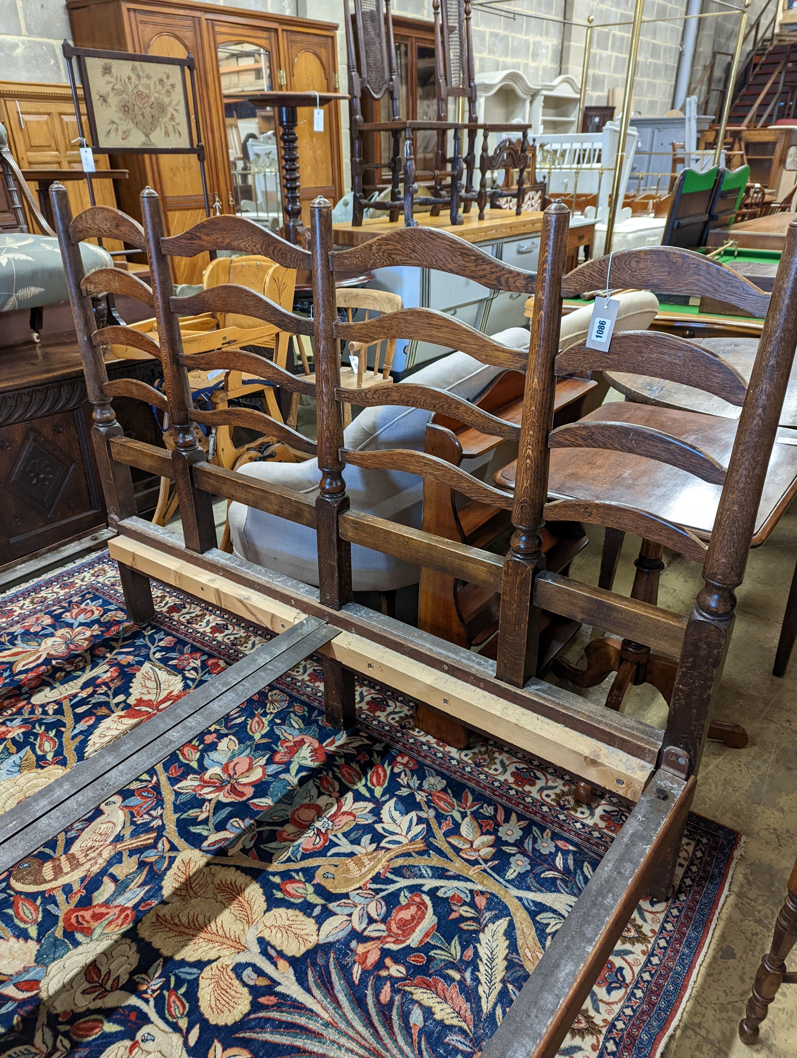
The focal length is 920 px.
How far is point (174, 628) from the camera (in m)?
2.52
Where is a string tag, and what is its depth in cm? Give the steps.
Pixel: (602, 318)
Edge pixels: (598, 351), (611, 255)
Size in pixels = √((611 − 598)² + (351 − 255)²) = 97 px
Physical size ≈ 15.4 cm
Distance = focal length × physical size / size in pixels = 920 × 15.4 / 97 = 146.1 cm
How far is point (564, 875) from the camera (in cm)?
177.1
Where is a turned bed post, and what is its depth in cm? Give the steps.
Pixel: (331, 458)
Edge pixels: (319, 196), (340, 725)
Size in pixels = √((340 − 319)² + (725 − 196)²) = 529 px
Physical size ≈ 106.1 cm
Distance = focal length × physical size / size in pixels = 920 × 106.1 / 529 = 184.5 cm
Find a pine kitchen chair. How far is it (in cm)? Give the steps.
Pixel: (228, 381)
Edge pixels: (164, 525), (251, 254)
Size in pixels = √((251 − 164)² + (525 − 254)²) = 285 px
Physical size ≈ 93.2 cm
Distance = focal length × physical size / size in pixels = 920 × 93.2 / 285 = 300.9 cm
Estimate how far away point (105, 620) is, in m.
2.54
